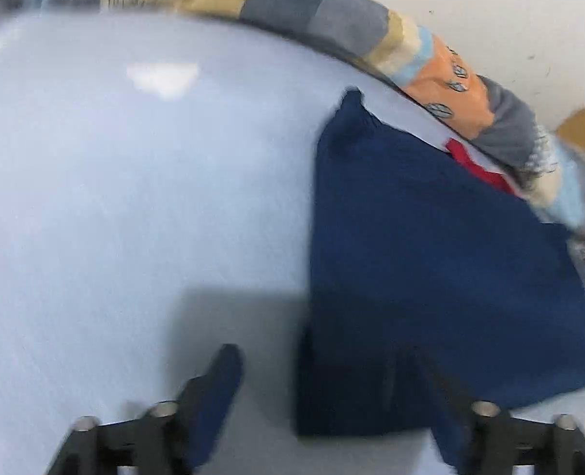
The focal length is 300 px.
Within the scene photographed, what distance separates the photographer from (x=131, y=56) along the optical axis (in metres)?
0.248

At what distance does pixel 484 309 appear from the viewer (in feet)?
0.624

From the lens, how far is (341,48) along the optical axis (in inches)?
16.64

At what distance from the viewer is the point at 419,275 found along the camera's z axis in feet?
0.621

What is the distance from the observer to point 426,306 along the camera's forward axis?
0.580ft

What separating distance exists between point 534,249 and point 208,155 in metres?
0.359

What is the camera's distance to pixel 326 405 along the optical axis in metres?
0.124

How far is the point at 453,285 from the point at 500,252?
9.8 centimetres

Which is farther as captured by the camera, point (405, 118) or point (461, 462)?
point (405, 118)

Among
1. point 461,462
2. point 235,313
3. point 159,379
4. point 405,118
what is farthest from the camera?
point 405,118

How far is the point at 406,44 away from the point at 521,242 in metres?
0.370

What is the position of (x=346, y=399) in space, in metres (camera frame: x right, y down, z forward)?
(0.025, 0.079, 0.128)

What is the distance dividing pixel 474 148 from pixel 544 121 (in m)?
0.933

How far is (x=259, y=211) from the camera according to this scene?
0.183 metres

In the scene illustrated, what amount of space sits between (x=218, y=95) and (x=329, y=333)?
22.6cm

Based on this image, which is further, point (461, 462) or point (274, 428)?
point (274, 428)

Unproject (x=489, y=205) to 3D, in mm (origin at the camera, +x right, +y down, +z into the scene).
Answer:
(222, -43, 285)

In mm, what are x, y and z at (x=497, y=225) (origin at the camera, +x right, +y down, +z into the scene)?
(219, -19, 266)

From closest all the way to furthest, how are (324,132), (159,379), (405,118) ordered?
(159,379)
(324,132)
(405,118)

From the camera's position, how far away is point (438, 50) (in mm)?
428

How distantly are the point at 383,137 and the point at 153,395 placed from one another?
11.27 inches

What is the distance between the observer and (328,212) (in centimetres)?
20.2

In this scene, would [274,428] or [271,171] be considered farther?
[271,171]
